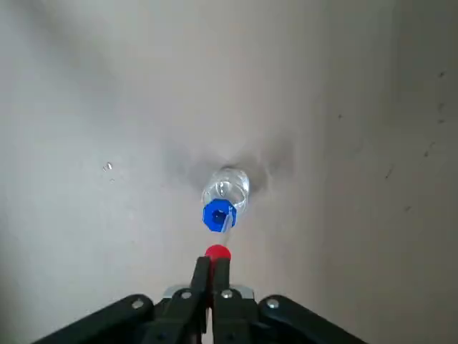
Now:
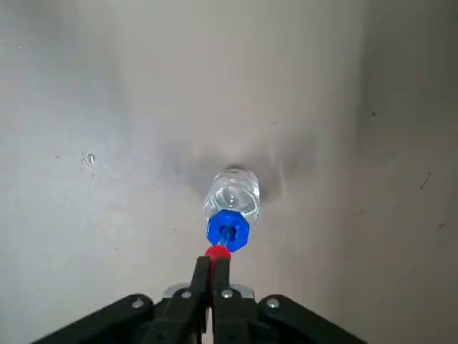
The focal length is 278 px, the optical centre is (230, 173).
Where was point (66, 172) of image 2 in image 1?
[87, 179]
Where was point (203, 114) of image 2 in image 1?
[198, 124]
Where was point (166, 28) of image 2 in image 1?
[165, 56]
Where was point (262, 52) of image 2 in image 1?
[243, 71]
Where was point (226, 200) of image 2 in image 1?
[218, 191]
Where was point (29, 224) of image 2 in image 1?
[57, 226]
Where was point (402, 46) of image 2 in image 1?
[358, 59]
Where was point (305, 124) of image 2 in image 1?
[284, 127]
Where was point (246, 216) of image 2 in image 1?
[236, 206]
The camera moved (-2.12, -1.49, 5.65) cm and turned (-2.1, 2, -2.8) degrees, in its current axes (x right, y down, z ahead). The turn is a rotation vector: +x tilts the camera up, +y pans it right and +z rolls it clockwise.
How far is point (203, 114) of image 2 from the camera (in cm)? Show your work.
Same point in image 1: (198, 124)
Lens distortion: small
Without the rotation = (198, 124) rotated by (2.1, -2, 2.8) degrees = (191, 111)
Disparity in x = 191 − 203 = -12 px
Pixels from centre = 191 − 230 = -39 px
Depth = (focal length × move right − pixels from centre × move ahead) / disparity = (278 × (-2.12) − (-39) × 5.65) / (-12) = (-589.36 − (-220.35)) / (-12) = -369.01 / (-12) = 30.8 cm
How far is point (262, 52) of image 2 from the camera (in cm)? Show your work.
Same point in image 1: (243, 71)
Lens distortion: small
Without the rotation = (243, 71) rotated by (2.1, -2, 2.8) degrees = (239, 60)
Disparity in x = 239 − 262 = -23 px
Pixels from centre = 239 − 230 = 9 px
Depth = (focal length × move right − pixels from centre × move ahead) / disparity = (278 × (-2.12) − 9 × 5.65) / (-23) = (-589.36 − 50.85) / (-23) = -640.21 / (-23) = 27.8 cm
